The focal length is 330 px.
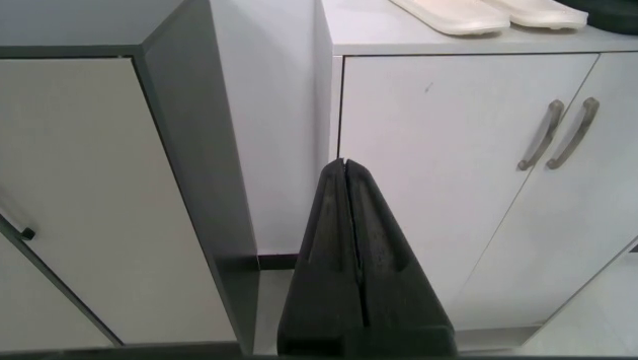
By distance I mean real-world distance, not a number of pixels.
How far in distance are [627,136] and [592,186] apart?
7.5 centimetres

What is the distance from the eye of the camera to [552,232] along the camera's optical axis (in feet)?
1.531

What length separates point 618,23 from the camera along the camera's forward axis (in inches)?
11.30

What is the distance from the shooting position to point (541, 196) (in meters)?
0.411

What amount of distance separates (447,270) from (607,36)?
1.167 ft

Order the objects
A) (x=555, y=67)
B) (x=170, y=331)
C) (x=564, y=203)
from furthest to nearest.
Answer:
(x=170, y=331) > (x=564, y=203) > (x=555, y=67)

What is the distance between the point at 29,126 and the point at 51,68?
74mm

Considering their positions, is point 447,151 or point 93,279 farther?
point 93,279

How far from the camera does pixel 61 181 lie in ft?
1.176

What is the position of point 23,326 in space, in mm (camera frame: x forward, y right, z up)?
(572, -515, -255)

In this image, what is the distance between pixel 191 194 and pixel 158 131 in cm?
9.3

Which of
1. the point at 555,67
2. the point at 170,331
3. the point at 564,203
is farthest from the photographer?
the point at 170,331

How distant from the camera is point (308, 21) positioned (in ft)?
1.643

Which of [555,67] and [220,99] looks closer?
[555,67]

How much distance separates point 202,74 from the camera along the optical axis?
1.429 ft

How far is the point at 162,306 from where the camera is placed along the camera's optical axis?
0.551m

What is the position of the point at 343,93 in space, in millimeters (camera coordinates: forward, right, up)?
(302, 23, 78)

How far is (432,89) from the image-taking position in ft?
0.994

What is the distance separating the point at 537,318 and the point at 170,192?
0.731 metres

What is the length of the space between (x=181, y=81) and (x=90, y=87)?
94mm

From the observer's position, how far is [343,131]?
0.331 m

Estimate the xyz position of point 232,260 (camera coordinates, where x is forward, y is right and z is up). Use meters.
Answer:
(0.591, -0.154, -0.143)

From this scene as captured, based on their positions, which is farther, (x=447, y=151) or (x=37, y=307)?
(x=37, y=307)
